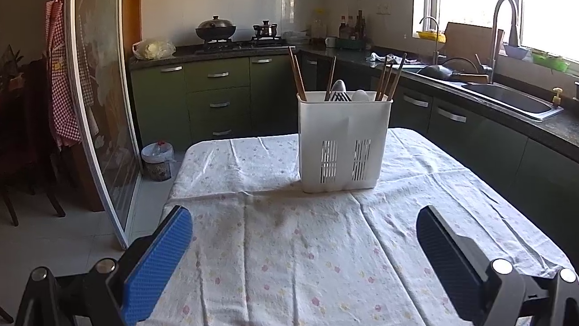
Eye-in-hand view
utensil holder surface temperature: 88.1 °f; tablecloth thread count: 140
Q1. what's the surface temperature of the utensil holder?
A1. the utensil holder's surface temperature is 88.1 °f.

Q2. Which one is closer to the lens, the white flowered cloth at (x=306, y=287) or the white plastic utensil holder at (x=344, y=141), in this image?
A2. The white flowered cloth

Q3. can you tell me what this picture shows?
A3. a kitchen with dark green cabinets, seen over a table covered in a white patterned cloth with a white utensil holder standing on it, and a gripper's two blue-padded fingers in the foreground.

Q4. Let's figure out how wide the white plastic utensil holder at (x=344, y=141) is. [mm] No need to be exact.
A4. 137 mm

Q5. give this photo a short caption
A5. utensil holder on a kitchen table

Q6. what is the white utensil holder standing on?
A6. the cloth-covered table

